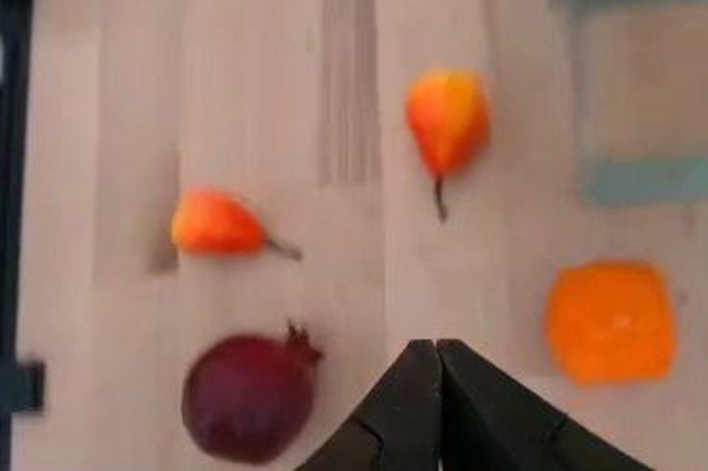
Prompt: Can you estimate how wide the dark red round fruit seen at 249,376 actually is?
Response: 43 millimeters

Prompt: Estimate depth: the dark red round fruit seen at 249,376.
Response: 210 millimeters

